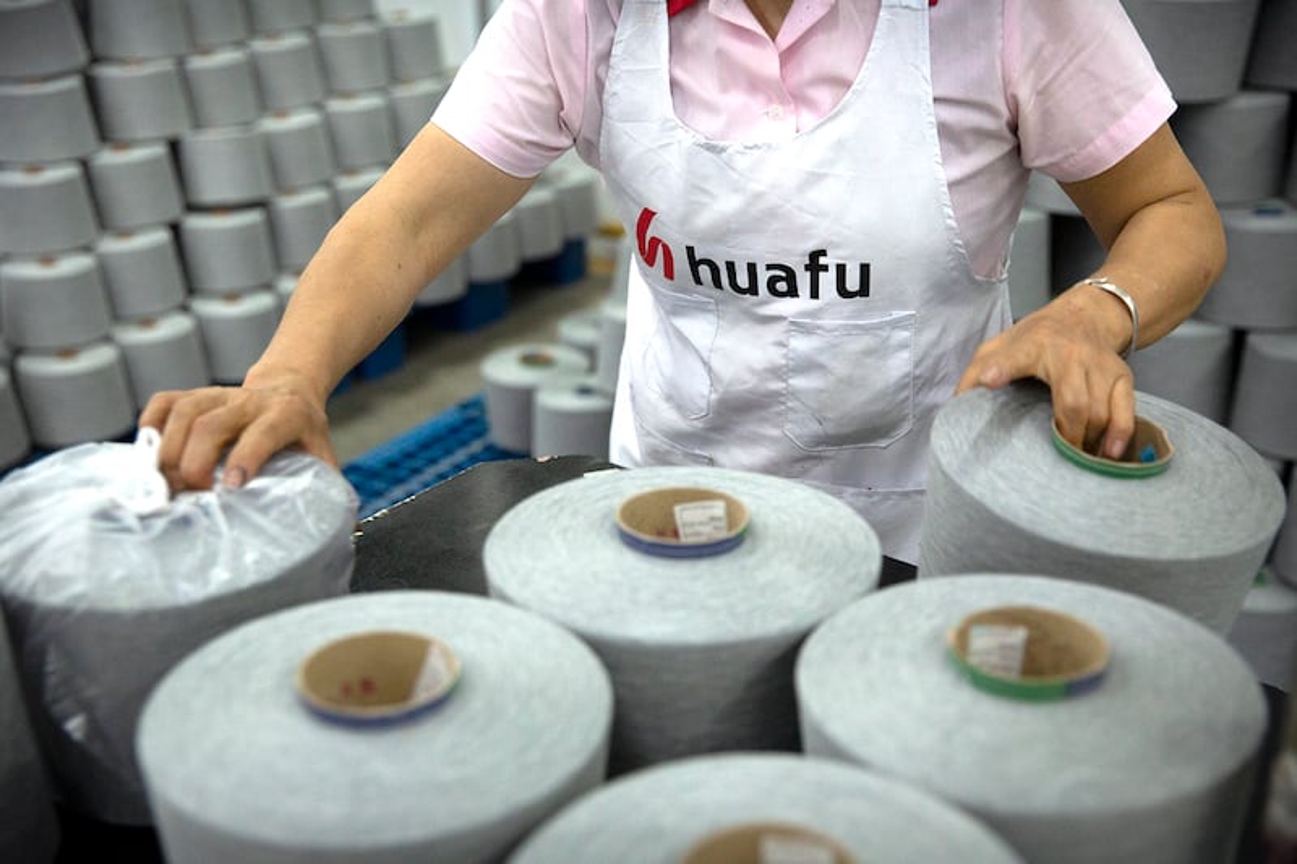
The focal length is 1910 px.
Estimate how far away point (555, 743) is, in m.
0.787
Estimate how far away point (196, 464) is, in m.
0.955
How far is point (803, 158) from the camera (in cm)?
112.7
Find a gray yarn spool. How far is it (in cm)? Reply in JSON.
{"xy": [688, 607], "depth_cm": 86.6}
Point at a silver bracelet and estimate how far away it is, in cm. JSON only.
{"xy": [1129, 308], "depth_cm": 105.3}
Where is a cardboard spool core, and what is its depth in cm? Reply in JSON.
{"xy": [1041, 655], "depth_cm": 84.8}
